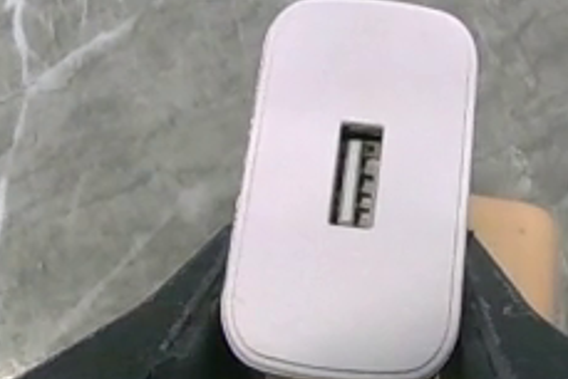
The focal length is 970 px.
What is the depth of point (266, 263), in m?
0.111
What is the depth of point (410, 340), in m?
0.109
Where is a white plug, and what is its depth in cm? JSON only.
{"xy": [348, 246], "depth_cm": 11.2}
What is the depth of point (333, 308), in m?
0.109
